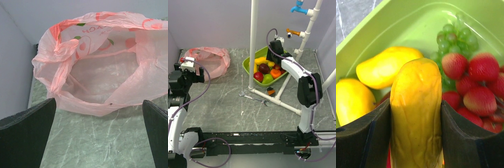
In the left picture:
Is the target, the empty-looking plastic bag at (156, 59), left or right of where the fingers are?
right
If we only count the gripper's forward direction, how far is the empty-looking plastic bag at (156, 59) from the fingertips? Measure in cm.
21.3
